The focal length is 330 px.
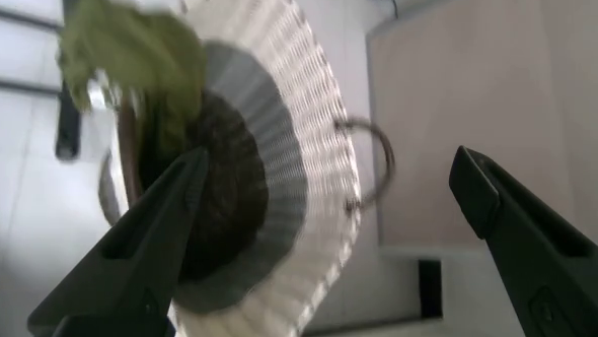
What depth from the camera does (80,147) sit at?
2.315ft

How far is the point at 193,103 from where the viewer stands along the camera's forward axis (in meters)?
0.371

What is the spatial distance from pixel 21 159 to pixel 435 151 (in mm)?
1043

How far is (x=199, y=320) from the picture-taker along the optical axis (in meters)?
0.497

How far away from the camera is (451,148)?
98.0 cm

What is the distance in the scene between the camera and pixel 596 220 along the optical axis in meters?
0.710

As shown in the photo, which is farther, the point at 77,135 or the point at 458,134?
the point at 458,134

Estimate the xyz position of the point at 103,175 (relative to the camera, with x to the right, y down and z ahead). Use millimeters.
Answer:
(-425, 14, 719)

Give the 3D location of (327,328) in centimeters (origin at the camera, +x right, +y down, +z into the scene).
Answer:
(8.5, 47.5, 97.8)

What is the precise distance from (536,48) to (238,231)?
2.904 ft

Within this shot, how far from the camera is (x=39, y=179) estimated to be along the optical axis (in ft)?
2.173

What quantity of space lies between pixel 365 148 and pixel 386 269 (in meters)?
0.435

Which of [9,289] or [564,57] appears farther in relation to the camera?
[564,57]

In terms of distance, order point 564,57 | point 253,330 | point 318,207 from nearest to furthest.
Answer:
point 253,330 → point 318,207 → point 564,57

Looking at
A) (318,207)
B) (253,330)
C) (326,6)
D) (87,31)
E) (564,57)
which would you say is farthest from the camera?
(326,6)

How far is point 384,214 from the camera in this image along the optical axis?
114.4 cm

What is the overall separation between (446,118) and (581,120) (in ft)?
1.088

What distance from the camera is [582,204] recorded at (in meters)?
0.732

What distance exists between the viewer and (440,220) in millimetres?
986

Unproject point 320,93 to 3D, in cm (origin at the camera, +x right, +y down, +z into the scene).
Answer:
(3.6, -12.4, 54.7)

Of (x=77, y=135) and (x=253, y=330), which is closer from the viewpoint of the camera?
(x=253, y=330)

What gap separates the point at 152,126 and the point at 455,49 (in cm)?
96.3

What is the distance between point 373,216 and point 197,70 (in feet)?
3.041
